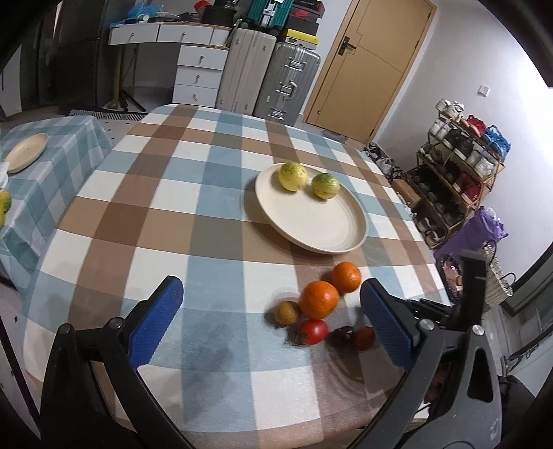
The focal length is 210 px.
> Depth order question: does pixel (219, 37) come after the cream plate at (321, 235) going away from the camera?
Yes.
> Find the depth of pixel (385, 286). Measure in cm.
32.3
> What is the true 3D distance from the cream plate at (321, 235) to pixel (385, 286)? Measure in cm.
15.2
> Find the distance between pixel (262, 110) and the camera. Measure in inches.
63.6
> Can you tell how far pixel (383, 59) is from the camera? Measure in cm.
178.6
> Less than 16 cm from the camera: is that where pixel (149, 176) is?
No.
